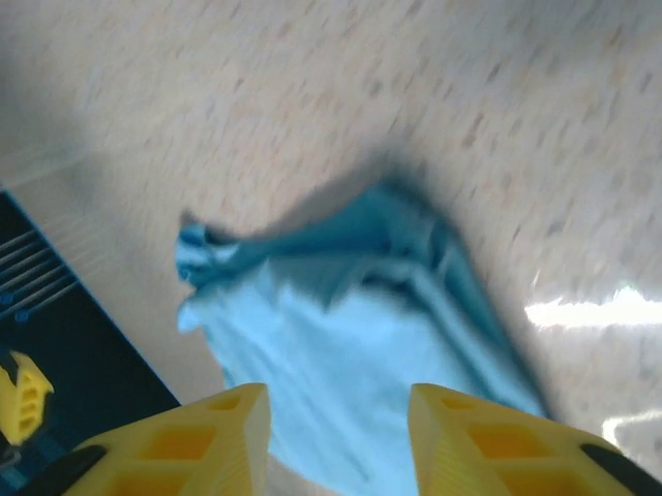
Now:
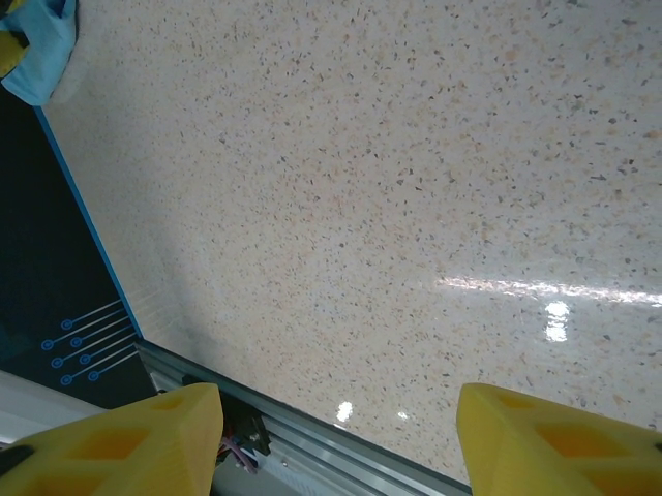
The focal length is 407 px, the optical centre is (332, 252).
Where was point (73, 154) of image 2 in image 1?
[153, 358]
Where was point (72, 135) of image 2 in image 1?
[150, 348]
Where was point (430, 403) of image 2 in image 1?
out of view
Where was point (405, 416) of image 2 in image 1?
out of view
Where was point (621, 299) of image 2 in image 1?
out of view
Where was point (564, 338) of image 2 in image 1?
out of view
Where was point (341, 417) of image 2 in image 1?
out of view
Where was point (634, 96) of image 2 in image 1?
out of view
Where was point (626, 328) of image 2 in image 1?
out of view
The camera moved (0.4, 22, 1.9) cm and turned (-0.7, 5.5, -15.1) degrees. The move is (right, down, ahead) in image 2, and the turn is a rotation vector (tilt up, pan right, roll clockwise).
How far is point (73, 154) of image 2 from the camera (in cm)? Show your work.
Match in image 1: (153, 358)
Lens distortion: small
With the camera's turn undone = (153, 358) rotated by (0.7, -5.5, 15.1) degrees = (83, 300)
Parallax in y = 300 - 154 = 146 px
Pixels from centre = 300 - 252 = 48 px
Depth = (focal length * move down - pixels from centre * move ahead) / parallax = (407 * 22 - 48 * 1.9) / 146 = (8954 - 91.2) / 146 = 8862.8 / 146 = 60.7 cm
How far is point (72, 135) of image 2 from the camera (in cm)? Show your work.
Match in image 1: (150, 348)
Lens distortion: small
With the camera's turn undone = (150, 348) rotated by (0.7, -5.5, 15.1) degrees = (82, 289)
Parallax in y = 289 - 135 = 154 px
Pixels from centre = 289 - 252 = 37 px
Depth = (focal length * move down - pixels from centre * move ahead) / parallax = (407 * 22 - 37 * 1.9) / 154 = (8954 - 70.3) / 154 = 8883.7 / 154 = 57.7 cm
